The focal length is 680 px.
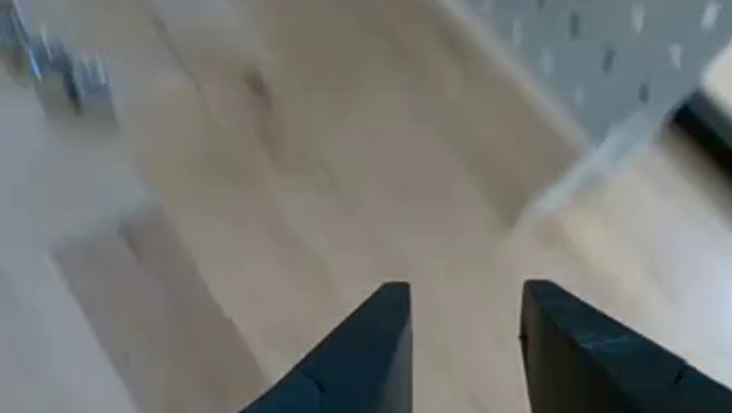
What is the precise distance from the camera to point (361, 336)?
8.4cm

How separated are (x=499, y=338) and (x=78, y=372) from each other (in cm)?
16.3

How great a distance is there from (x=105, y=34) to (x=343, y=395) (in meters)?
0.30

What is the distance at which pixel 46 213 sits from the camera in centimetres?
27.2

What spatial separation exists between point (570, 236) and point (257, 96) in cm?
16.5

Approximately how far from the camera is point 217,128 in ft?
1.02

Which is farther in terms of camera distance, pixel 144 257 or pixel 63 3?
pixel 63 3

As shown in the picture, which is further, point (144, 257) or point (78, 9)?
point (78, 9)

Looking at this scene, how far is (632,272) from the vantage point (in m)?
0.32

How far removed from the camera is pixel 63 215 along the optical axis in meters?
0.27

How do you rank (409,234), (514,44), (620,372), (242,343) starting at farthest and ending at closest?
(514,44)
(409,234)
(242,343)
(620,372)

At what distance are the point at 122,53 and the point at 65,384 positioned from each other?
158 millimetres

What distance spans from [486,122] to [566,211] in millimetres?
63

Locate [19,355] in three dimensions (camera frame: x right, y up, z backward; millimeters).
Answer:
(-120, -52, -241)

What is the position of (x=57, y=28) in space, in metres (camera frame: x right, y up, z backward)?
(-0.144, 0.084, -0.323)

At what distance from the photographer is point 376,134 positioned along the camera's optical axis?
13.02 inches

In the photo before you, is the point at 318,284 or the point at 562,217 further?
the point at 562,217

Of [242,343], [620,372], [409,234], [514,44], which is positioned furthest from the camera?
[514,44]

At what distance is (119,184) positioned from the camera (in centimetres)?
28.6

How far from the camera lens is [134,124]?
0.30 meters

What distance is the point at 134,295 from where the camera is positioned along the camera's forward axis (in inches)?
10.31

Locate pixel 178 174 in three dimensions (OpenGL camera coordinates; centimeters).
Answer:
(-8.0, 1.4, -29.4)

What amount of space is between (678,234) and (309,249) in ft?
0.63
